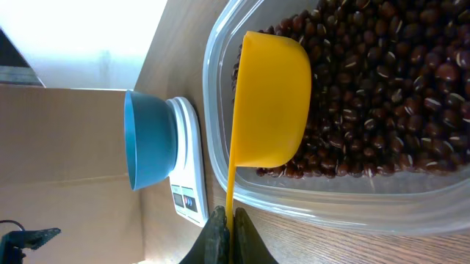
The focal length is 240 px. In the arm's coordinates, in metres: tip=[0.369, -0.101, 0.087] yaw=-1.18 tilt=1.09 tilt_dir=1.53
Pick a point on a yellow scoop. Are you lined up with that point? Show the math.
Yellow scoop: pixel (275, 72)
Spot straight below the gripper: (287, 206)
Offset right in the picture ≈ 0.002 m
Offset up in the picture ≈ 0.058 m
Picture right, in the arm's axes = (cos(yaw), sin(yaw)) = (cos(-1.18), sin(-1.18)) = (0.381, -0.925)
Picture up, in the arm's axes = (-sin(yaw), cos(yaw)) = (0.925, 0.381)
Move = offset right · picture right + offset up · picture up = 0.002 · (0.381, -0.925) + 0.058 · (0.925, 0.381) = (0.054, 0.020) m
Target = tip + move = (0.369, -0.101) + (0.054, 0.020) = (0.423, -0.081) m
Length of the move = √(0.054² + 0.020²) = 0.058 m
Lined up (within 0.02 m)? 0.058 ≥ 0.02, so no
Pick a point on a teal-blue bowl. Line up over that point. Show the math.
Teal-blue bowl: pixel (150, 136)
Spot straight below the gripper: (287, 206)
Offset right in the picture ≈ -0.273 m
Offset up in the picture ≈ 0.016 m
Picture right, in the arm's axes = (cos(yaw), sin(yaw)) = (cos(-1.18), sin(-1.18)) = (0.381, -0.925)
Picture up, in the arm's axes = (-sin(yaw), cos(yaw)) = (0.925, 0.381)
Move = offset right · picture right + offset up · picture up = -0.273 · (0.381, -0.925) + 0.016 · (0.925, 0.381) = (-0.089, 0.259) m
Target = tip + move = (0.369, -0.101) + (-0.089, 0.259) = (0.280, 0.158) m
Length of the move = √((-0.089)² + 0.259²) = 0.274 m
Lined up before the move (within 0.02 m)? 0.274 ≥ 0.02, so no
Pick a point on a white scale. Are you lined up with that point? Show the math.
White scale: pixel (186, 174)
Spot straight below the gripper: (287, 206)
Offset right in the picture ≈ -0.291 m
Offset up in the picture ≈ -0.050 m (measured parallel to the ground, though from here the point appears above the landing spot)
Picture right, in the arm's axes = (cos(yaw), sin(yaw)) = (cos(-1.18), sin(-1.18)) = (0.381, -0.925)
Picture up, in the arm's axes = (-sin(yaw), cos(yaw)) = (0.925, 0.381)
Move = offset right · picture right + offset up · picture up = -0.291 · (0.381, -0.925) + (-0.050) · (0.925, 0.381) = (-0.157, 0.250) m
Target = tip + move = (0.369, -0.101) + (-0.157, 0.250) = (0.212, 0.149) m
Length of the move = √((-0.157)² + 0.250²) = 0.295 m
Lined up (within 0.02 m)? 0.295 ≥ 0.02, so no
